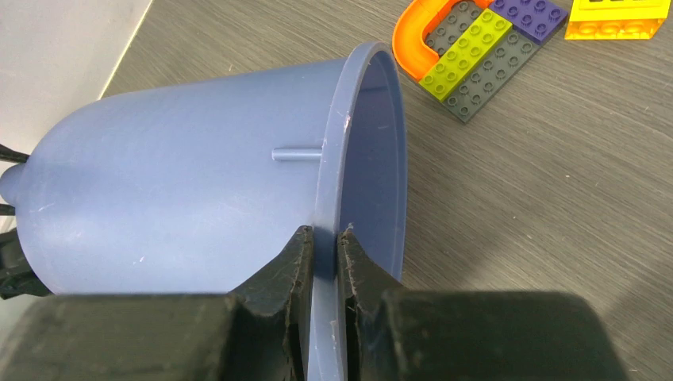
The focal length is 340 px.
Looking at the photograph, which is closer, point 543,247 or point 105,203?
point 105,203

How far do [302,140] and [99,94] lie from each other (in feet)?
2.32

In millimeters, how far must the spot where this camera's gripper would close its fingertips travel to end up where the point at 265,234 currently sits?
27

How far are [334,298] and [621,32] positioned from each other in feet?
1.14

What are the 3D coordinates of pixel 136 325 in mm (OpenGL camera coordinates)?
(-19, -12, -32)

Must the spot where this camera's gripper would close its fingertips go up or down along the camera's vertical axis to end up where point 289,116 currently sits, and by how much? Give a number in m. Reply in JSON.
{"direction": "up", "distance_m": 0.054}

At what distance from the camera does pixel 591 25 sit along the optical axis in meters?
0.30

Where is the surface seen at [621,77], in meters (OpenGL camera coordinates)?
(0.256, 0.104, -0.300)

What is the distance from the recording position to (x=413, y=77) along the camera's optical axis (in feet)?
1.17

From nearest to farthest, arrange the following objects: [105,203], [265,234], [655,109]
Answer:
[265,234] < [105,203] < [655,109]

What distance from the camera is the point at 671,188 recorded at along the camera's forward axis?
278 mm

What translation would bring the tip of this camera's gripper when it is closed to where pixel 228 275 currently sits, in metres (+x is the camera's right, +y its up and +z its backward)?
(-0.047, -0.021, -0.016)

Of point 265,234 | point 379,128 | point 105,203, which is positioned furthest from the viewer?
point 379,128

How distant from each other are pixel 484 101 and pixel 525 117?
4.1 cm

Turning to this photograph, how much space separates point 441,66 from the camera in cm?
34.7

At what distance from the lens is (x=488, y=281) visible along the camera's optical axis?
1.072ft

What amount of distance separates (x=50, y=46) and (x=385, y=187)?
66.7 centimetres

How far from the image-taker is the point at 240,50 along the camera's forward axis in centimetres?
49.4

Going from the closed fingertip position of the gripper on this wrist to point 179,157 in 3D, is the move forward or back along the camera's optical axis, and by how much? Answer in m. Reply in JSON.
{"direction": "forward", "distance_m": 0.029}

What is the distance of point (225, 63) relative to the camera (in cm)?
50.3

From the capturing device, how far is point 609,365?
3.0 cm

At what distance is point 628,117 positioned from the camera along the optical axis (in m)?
0.29

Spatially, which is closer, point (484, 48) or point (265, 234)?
point (265, 234)

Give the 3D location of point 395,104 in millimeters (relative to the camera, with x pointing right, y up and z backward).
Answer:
(47, 67, -254)

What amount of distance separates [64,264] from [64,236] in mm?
21

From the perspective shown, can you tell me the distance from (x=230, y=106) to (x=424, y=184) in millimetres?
240

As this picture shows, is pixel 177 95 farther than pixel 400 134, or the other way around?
pixel 400 134
